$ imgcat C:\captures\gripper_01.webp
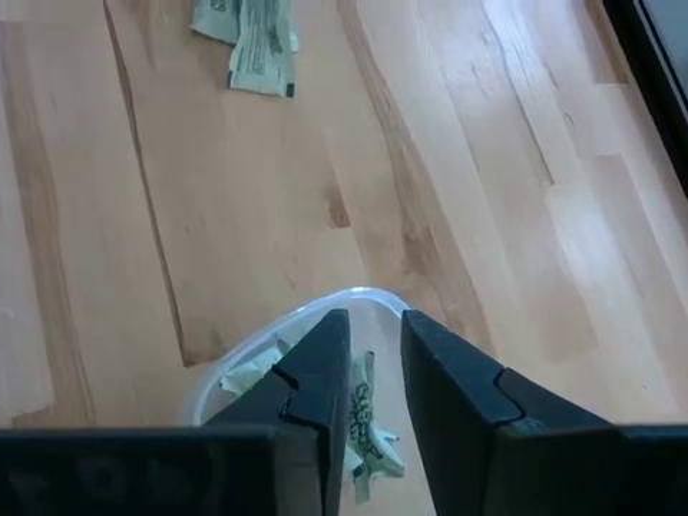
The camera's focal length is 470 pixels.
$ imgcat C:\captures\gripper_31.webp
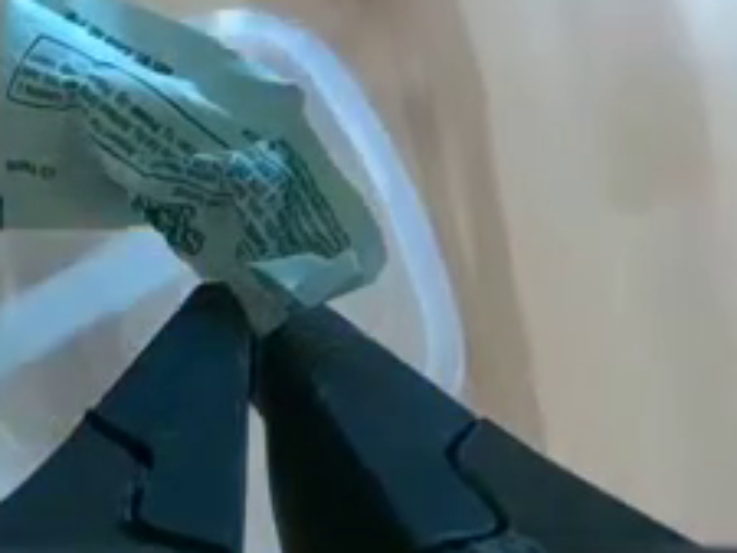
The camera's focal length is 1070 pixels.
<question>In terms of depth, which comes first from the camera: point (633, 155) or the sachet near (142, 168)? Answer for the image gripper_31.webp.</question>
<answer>sachet near (142, 168)</answer>
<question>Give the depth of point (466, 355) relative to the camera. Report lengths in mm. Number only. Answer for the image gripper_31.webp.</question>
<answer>261</answer>
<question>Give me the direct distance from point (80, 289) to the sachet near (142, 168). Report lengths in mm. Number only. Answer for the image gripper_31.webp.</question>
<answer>111</answer>
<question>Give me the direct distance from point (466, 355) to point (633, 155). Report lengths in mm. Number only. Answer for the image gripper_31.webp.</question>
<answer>74</answer>
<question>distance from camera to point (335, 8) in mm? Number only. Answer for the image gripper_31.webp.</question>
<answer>239</answer>
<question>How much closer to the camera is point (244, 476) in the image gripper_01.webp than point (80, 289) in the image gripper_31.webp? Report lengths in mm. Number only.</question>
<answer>171</answer>
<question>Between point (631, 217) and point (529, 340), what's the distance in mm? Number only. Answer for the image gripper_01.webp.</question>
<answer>130</answer>
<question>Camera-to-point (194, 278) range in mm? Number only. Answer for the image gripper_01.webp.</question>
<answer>189</answer>
